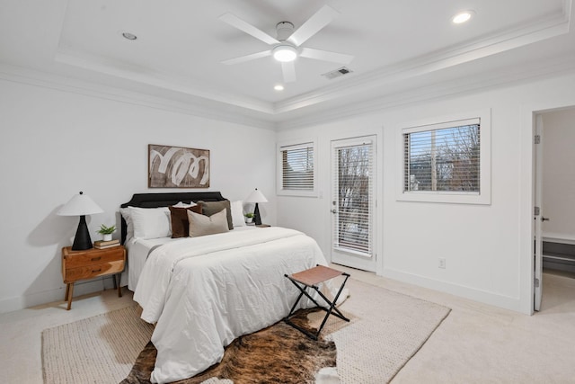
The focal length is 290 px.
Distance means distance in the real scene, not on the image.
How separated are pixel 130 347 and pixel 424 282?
3.27m

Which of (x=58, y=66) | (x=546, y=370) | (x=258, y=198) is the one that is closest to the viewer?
(x=546, y=370)

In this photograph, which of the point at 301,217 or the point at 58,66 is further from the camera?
the point at 301,217

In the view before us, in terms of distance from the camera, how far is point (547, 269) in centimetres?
427

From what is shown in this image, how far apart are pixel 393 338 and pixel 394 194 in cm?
197

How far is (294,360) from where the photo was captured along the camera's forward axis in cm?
209

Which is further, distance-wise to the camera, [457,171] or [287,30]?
[457,171]

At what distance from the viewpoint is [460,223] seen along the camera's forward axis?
3322mm

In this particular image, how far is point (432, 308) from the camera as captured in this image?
9.84 ft

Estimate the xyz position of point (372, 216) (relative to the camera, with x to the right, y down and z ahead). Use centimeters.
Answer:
(124, 35, 416)

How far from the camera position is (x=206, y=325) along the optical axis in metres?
2.08

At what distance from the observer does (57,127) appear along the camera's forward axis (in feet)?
10.6

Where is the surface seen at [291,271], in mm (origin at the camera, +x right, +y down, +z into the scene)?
(40, 774, 2801)

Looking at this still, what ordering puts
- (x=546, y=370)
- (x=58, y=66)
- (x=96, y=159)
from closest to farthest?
(x=546, y=370)
(x=58, y=66)
(x=96, y=159)

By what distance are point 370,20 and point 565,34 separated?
1561mm

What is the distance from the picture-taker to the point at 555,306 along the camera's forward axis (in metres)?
3.04

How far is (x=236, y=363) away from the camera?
2062 mm

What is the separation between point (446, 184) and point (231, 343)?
2.95m

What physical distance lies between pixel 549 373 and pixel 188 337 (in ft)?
8.31

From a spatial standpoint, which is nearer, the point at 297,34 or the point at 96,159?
the point at 297,34

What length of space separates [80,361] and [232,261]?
1.30m

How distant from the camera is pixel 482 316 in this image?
2.84m

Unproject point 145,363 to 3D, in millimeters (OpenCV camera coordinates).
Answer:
(-1021, 1239, 2066)
